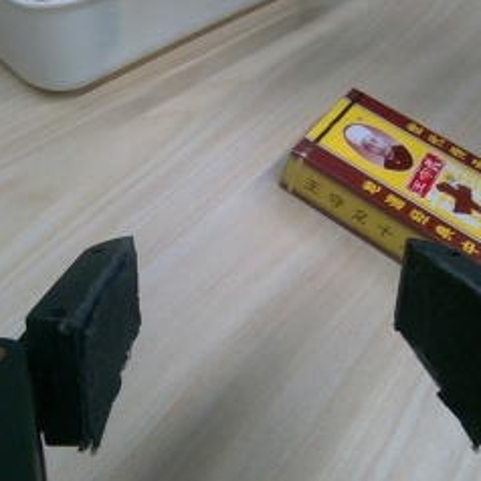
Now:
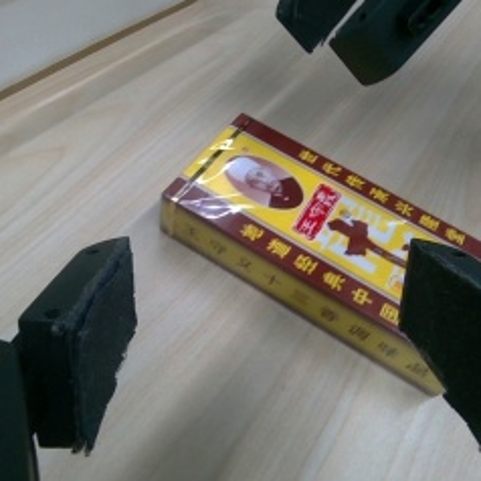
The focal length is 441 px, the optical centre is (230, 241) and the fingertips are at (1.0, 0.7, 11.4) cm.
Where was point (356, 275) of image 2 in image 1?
[464, 230]
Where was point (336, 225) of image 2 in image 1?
[443, 187]
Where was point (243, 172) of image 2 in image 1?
[359, 138]
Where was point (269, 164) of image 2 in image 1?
[382, 133]
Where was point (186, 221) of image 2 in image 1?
[311, 176]
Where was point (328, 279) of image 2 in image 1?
[439, 231]
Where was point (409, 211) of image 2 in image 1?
out of view
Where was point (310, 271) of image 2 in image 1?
[423, 223]
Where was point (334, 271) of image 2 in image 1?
[444, 225]
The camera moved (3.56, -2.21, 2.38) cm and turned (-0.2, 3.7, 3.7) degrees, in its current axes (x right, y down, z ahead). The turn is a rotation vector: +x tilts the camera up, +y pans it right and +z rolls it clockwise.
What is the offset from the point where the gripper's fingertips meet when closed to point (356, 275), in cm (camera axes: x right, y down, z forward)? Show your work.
Same point in image 1: (464, 230)
Lens distortion: small
With the camera's turn undone = (464, 230) rotated by (0.2, -3.7, -3.7) degrees = (428, 215)
Parallax in x = 428 - 356 = 72 px
Pixels from centre = 428 - 230 = 198 px
Depth = (focal length * move right - pixels from centre * move ahead) / parallax = (441 * 3.56 - 198 * 2.38) / 72 = (1569.96 - 471.24) / 72 = 1098.72 / 72 = 15.3 cm
Right of the camera = (x - centre x) * depth / focal length = (356 - 230) * 15.3 / 441 = 4.4 cm
Down from the camera = (y - centre y) * depth / focal length = (275 - 241) * 15.3 / 441 = 1.2 cm
Offset = (right, down, depth) - fingertips = (4.4, 1.2, 15.3) - (1.0, 0.7, 11.4) = (3.4, 0.5, 3.9) cm
Between the fingers? no
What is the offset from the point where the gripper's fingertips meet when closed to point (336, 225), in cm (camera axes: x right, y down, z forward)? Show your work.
Same point in image 1: (443, 187)
Lens distortion: small
With the camera's turn undone = (443, 187) rotated by (0.2, -3.7, -3.7) degrees = (405, 175)
Parallax in x = 405 - 336 = 69 px
Pixels from centre = 405 - 230 = 175 px
Depth = (focal length * move right - pixels from centre * move ahead) / parallax = (441 * 3.56 - 175 * 2.38) / 69 = (1569.96 - 416.5) / 69 = 1153.46 / 69 = 16.7 cm
Right of the camera = (x - centre x) * depth / focal length = (336 - 230) * 16.7 / 441 = 4.0 cm
Down from the camera = (y - centre y) * depth / focal length = (225 - 241) * 16.7 / 441 = -0.6 cm
Offset = (right, down, depth) - fingertips = (4.0, -0.6, 16.7) - (1.0, 0.7, 11.4) = (3.0, -1.3, 5.3) cm
Between the fingers? no
